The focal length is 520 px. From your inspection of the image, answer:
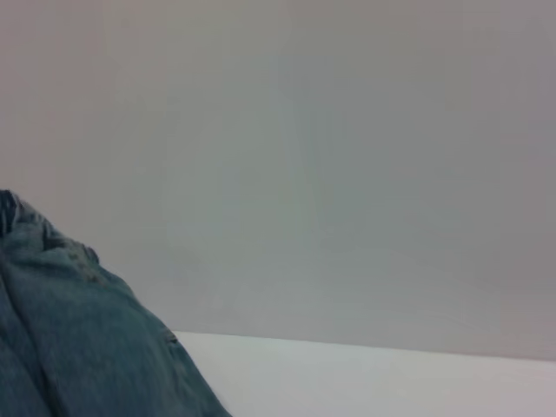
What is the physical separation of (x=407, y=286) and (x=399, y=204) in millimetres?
67

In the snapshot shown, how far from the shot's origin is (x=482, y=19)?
12.94 inches

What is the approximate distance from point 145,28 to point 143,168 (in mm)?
119

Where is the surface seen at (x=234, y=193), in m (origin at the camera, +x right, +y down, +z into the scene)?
(-0.042, -0.014, 0.444)

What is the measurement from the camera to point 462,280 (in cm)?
39.0

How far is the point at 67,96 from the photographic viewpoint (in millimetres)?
477

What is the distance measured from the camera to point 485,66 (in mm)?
338

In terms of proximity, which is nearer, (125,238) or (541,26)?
(541,26)

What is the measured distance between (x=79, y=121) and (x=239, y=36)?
181mm

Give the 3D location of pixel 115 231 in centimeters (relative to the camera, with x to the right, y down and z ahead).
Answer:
(-16.3, 2.1, 51.0)

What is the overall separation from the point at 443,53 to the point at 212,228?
23.7 cm

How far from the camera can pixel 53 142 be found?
501 millimetres

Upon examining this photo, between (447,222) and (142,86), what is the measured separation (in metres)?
0.27

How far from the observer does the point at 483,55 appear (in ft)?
1.10

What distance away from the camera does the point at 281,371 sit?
0.42 metres

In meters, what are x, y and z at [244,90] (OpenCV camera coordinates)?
(-0.031, -0.092, 0.409)

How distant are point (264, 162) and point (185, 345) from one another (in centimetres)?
19.8

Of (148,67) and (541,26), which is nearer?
(541,26)

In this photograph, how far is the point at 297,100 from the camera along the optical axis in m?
0.40

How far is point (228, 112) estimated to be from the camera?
420 mm
